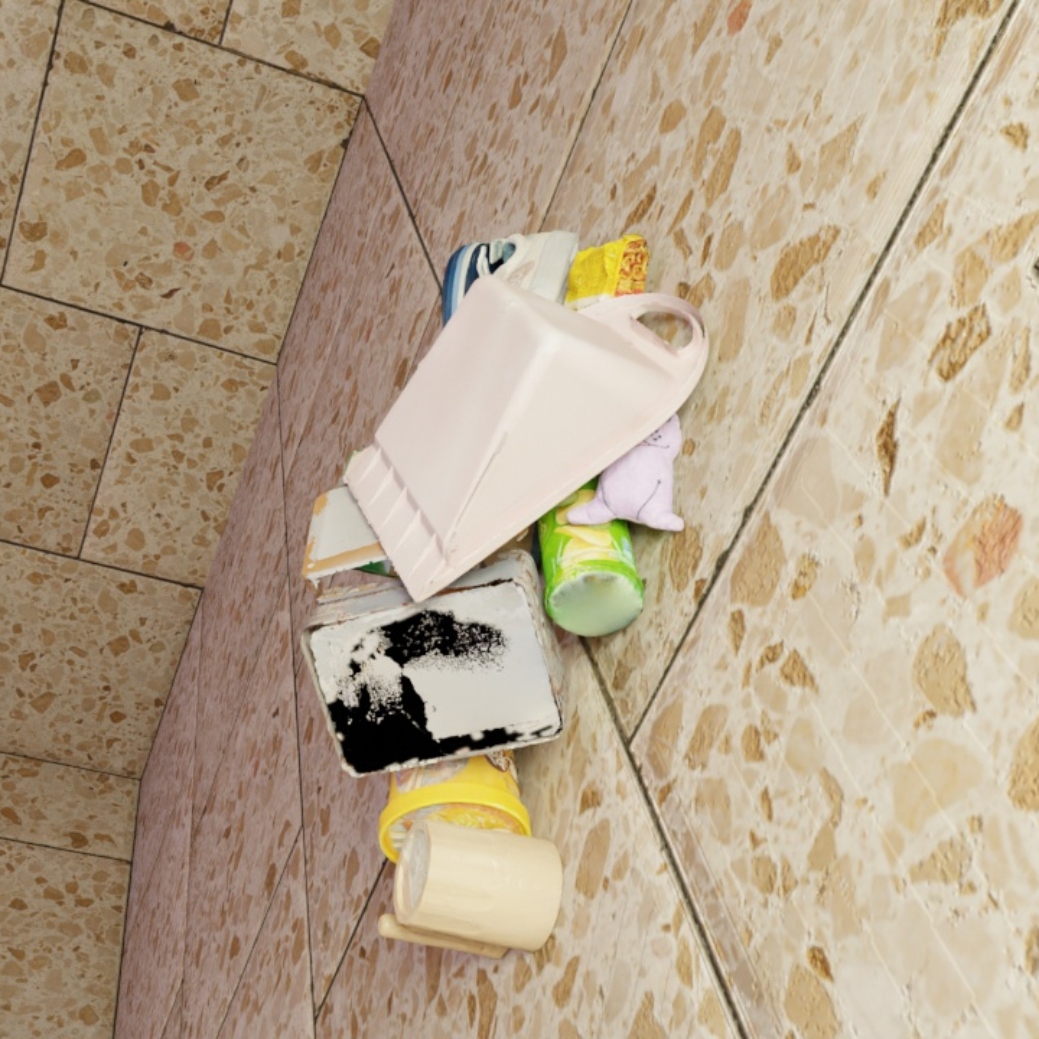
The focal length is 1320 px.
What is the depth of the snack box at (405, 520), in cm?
125.7
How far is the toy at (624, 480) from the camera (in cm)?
95.7
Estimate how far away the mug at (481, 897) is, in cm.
99.7
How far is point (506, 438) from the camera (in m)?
0.925
